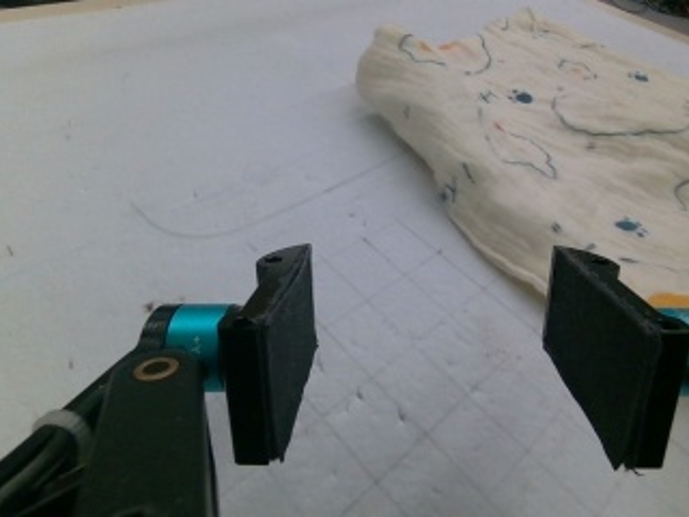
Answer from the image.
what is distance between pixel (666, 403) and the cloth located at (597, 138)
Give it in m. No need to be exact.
about 0.24m
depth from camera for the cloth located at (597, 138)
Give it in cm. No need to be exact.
about 26cm
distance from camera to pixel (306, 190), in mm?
about 210mm
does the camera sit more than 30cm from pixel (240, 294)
no
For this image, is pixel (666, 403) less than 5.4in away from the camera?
yes
